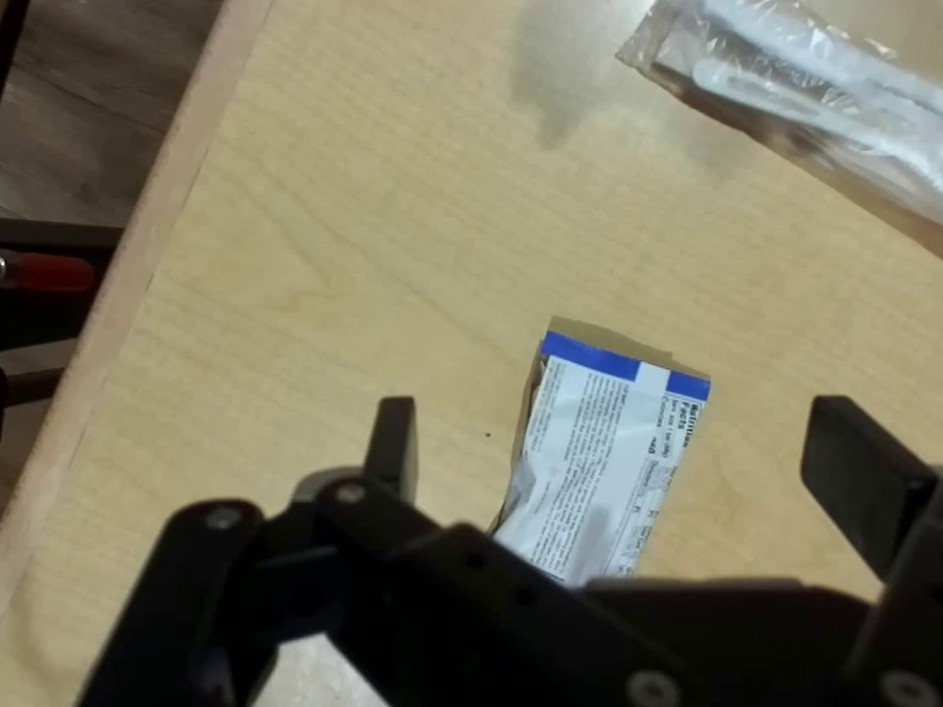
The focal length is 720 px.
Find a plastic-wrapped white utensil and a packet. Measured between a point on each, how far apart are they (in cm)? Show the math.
Plastic-wrapped white utensil: at (888, 118), depth ≈ 27.1 cm
Packet: at (598, 456), depth ≈ 30.4 cm
Gap in the image plane ≈ 16.7 cm
Depth gap = 30.4 − 27.1 = 3.3 cm
Total distance = √(gap in the image plane² + depth gap²) = √(16.7² + 3.3²) = 17.0 cm
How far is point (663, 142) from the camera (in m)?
0.296
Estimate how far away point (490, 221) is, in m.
0.303
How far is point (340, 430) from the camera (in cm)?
31.6
